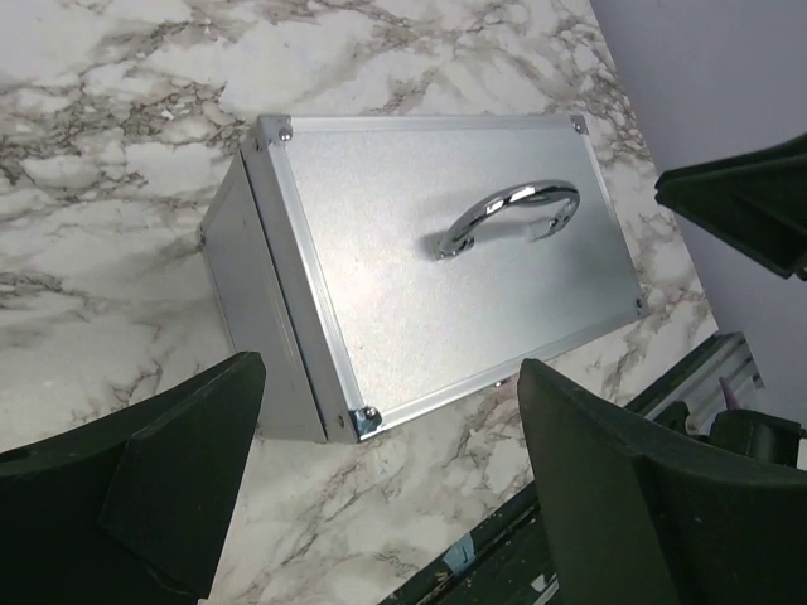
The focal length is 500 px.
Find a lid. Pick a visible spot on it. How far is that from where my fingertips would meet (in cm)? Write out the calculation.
Where the fingertips would meet: pixel (385, 370), depth ≈ 14.9 cm
Lid: pixel (441, 314), depth ≈ 25.7 cm
Ahead = object depth − fingertip depth = 25.7 − 14.9 = 10.8 cm
Right of the fingertips ≈ 2.5 cm
Down from the fingertips ≈ -1.6 cm
Distance = √(ahead² + right² + down²) = √(10.8² + 2.5² + (-1.6)²) = 11.2 cm
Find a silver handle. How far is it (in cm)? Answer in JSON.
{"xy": [536, 194], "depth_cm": 25.1}
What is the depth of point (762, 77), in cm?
62.1
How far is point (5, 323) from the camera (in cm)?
28.7
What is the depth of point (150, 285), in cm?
33.2
